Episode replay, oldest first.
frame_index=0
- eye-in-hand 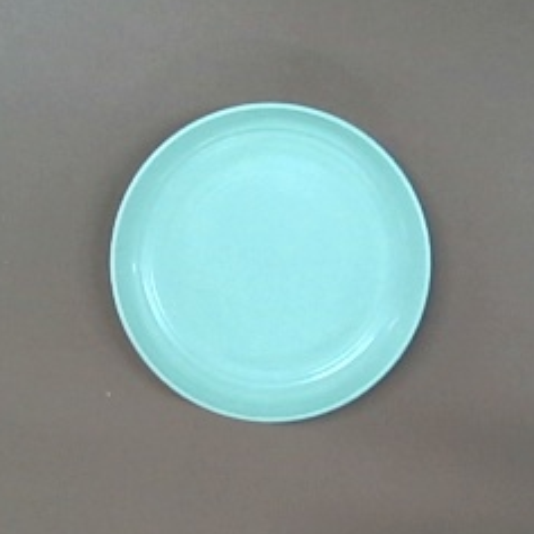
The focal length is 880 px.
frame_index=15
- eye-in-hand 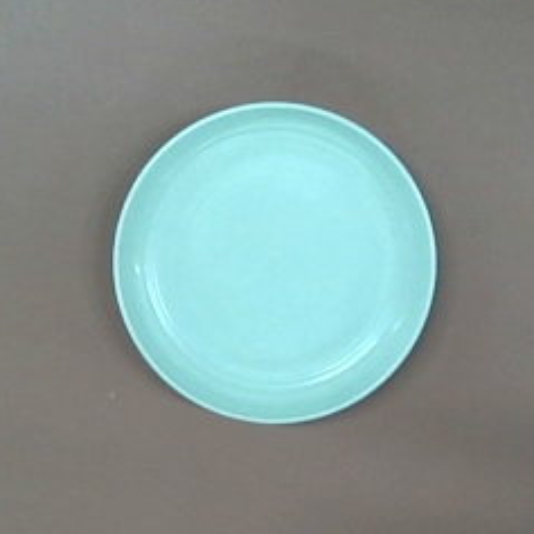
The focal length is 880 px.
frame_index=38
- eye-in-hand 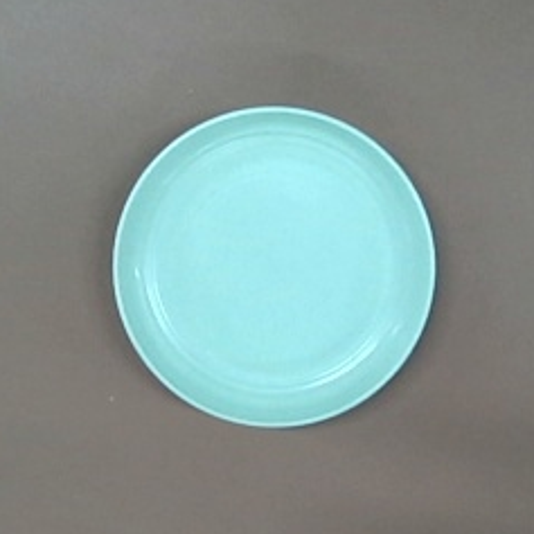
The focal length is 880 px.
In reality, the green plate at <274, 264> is 200 mm wide.
